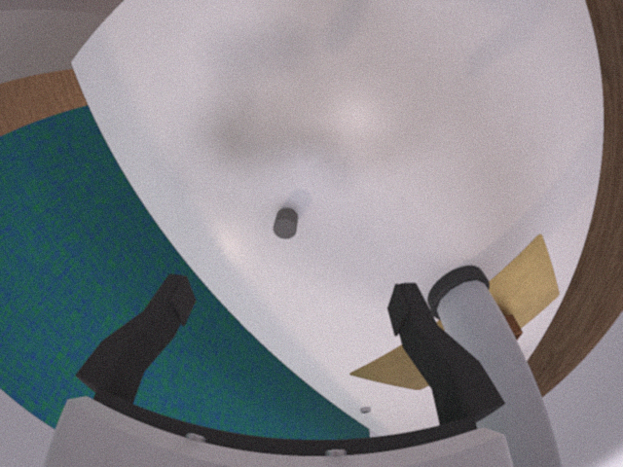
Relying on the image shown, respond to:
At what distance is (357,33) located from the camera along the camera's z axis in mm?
143

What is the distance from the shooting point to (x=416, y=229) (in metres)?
0.24

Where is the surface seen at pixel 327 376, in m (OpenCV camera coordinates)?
(0.031, 0.279, 0.426)

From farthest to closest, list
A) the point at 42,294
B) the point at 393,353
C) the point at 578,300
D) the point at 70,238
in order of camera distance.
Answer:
the point at 578,300 > the point at 393,353 > the point at 70,238 > the point at 42,294

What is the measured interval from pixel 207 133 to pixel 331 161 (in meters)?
0.11

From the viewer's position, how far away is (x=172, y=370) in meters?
0.31

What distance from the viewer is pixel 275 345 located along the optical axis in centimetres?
36.2

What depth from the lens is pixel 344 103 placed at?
0.577ft

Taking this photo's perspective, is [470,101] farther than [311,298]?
No

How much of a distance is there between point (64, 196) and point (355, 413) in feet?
2.82

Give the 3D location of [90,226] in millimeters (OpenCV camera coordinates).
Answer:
(-318, -10, 252)

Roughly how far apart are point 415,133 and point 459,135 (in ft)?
0.15

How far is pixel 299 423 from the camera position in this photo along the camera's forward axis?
57.6 cm

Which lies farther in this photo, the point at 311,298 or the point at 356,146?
the point at 311,298

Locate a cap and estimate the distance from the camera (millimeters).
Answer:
(285, 223), 213 millimeters

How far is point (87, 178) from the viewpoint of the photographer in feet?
0.84

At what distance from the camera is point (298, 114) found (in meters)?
0.18

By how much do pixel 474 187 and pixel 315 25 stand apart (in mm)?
209
